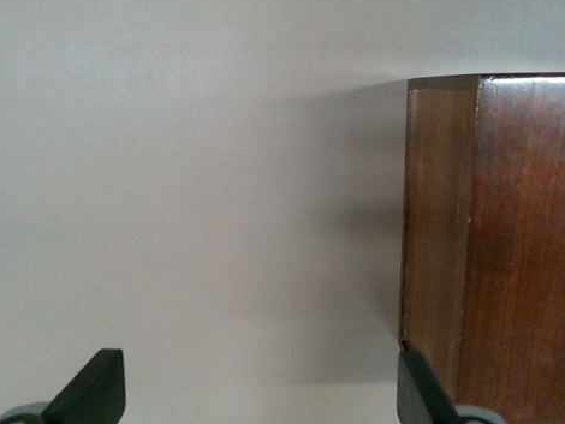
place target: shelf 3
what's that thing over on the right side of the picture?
it's a dark brown, glossy wooden piece that looks like a box or cabinet.
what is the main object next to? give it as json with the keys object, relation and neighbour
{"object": "wooden piece", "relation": "next to", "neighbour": "pale wall"}
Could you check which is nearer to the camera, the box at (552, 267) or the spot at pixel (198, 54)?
box at (552, 267)
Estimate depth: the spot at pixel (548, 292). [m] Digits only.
0.386
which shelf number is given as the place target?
the place target is shelf 3.
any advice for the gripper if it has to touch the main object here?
go gently, avoid scratching the finish
